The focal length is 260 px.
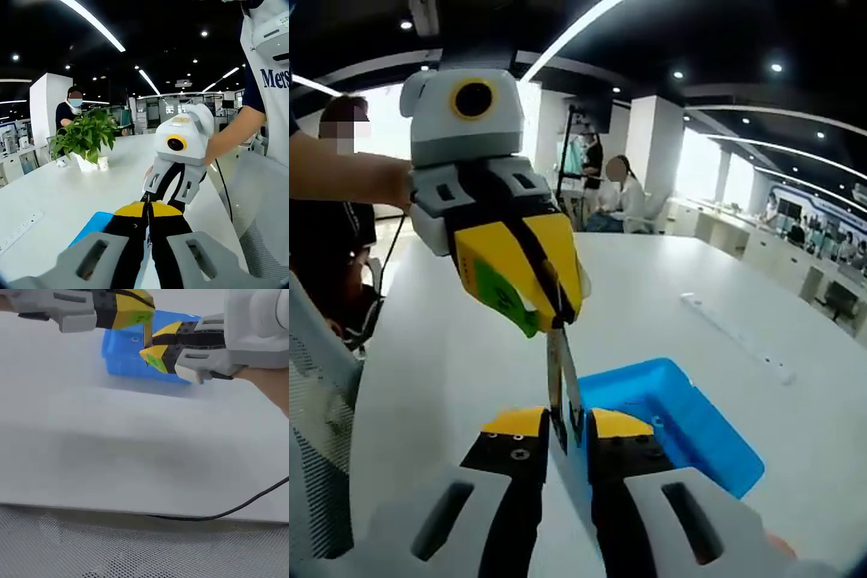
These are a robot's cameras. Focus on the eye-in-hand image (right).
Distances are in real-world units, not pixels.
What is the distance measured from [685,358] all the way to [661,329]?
2.85 inches

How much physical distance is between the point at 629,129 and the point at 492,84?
4583 mm

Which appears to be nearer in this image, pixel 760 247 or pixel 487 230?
pixel 487 230

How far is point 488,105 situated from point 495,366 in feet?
0.860

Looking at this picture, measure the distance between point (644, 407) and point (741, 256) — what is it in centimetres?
294.6

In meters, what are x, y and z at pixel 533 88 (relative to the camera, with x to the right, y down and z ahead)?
(-0.713, -3.347, 3.218)

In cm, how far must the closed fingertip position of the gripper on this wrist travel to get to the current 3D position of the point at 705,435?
15.3

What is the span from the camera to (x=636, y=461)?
6.5 cm

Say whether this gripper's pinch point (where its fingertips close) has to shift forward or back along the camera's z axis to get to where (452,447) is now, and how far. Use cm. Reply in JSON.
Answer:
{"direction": "forward", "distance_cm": 5.0}

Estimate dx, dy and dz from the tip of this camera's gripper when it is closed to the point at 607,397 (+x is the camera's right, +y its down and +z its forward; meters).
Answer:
(0.031, 0.049, 0.122)

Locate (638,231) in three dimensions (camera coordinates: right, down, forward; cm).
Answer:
(56.3, -52.9, 226.9)

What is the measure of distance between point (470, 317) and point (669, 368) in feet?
0.926

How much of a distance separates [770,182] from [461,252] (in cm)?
684.7

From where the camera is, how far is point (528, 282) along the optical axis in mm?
90

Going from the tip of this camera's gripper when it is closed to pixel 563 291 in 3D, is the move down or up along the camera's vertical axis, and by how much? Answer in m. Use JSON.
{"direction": "up", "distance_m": 0.063}

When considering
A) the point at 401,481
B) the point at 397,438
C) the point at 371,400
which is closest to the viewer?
the point at 401,481

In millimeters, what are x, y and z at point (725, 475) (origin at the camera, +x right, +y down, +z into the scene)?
(135, 165, 153)

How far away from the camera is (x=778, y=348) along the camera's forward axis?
375 millimetres

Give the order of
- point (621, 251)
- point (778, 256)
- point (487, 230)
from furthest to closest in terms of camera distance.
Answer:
point (778, 256) → point (621, 251) → point (487, 230)

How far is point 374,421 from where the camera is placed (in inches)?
6.57

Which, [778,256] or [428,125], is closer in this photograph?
[428,125]

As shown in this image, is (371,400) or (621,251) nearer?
(371,400)

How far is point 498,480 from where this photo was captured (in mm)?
52

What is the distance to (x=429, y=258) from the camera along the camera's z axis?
52.5 centimetres

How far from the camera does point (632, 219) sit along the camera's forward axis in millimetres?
2209

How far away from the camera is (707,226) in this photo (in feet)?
9.254

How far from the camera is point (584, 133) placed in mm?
1695
